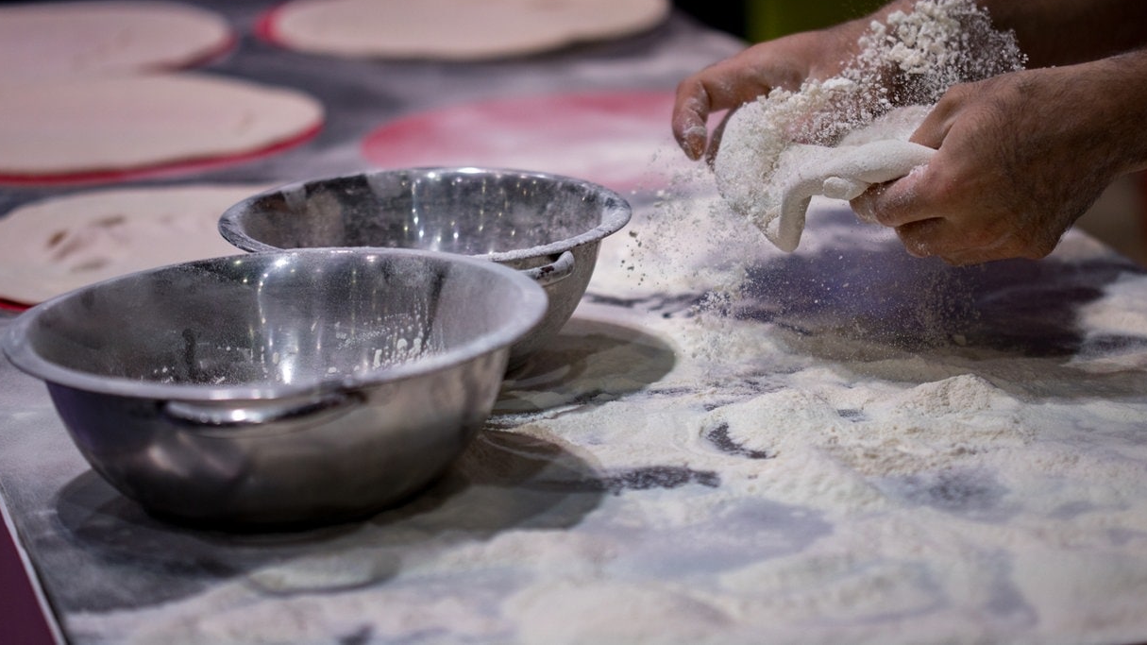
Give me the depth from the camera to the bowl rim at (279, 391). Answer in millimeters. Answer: 941 mm.
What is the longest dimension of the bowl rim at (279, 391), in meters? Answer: 0.253 m end to end.
